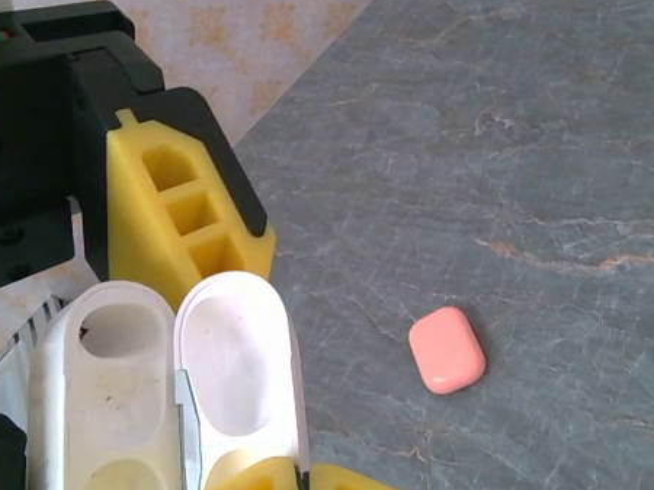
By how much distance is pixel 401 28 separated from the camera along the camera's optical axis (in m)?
0.65

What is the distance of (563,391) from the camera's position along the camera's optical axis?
1.161 ft

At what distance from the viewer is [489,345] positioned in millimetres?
395

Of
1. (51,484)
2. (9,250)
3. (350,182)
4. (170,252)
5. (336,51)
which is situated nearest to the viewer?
(51,484)

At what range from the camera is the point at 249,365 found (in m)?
0.10

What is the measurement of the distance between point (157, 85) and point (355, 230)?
39.5 cm

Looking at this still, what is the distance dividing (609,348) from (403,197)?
219 mm

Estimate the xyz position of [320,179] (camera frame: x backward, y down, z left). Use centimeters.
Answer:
(-58.4, -6.6, 0.7)

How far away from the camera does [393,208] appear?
51.1cm

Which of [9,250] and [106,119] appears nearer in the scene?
[106,119]

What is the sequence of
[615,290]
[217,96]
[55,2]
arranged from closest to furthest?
[615,290], [55,2], [217,96]

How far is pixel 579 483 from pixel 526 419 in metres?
0.05

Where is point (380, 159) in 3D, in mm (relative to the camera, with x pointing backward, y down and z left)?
(-553, -82, -51)

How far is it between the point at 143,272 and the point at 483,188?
1.253 feet

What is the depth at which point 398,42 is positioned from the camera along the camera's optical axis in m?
0.64

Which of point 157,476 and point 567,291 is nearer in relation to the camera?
point 157,476

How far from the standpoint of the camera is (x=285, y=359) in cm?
9.8

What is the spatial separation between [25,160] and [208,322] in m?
0.07

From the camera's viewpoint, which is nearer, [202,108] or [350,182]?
[202,108]

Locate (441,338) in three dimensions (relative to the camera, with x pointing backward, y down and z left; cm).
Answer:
(-39.6, 6.5, -7.9)

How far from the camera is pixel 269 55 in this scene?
75.7 centimetres

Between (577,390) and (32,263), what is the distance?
31.9 cm

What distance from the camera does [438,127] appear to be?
53.4 centimetres
